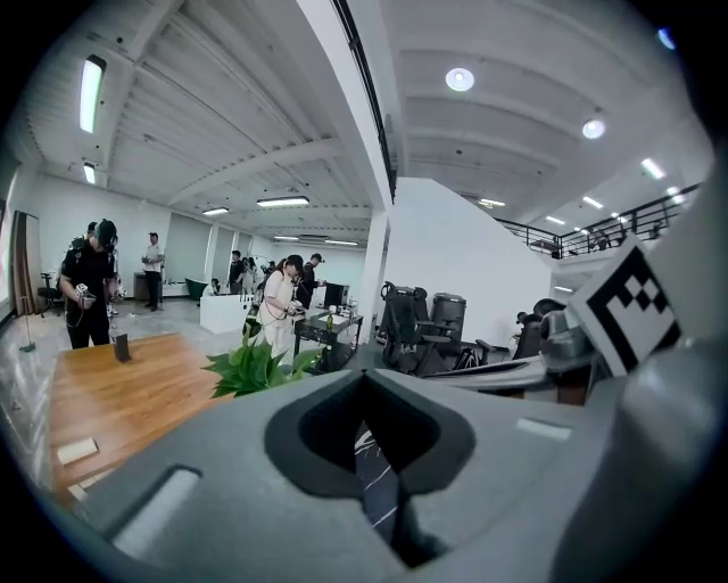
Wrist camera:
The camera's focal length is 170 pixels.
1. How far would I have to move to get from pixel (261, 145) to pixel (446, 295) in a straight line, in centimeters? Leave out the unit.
362.7
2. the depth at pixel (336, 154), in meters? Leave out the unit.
1.541
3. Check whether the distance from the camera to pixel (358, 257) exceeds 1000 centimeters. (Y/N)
N
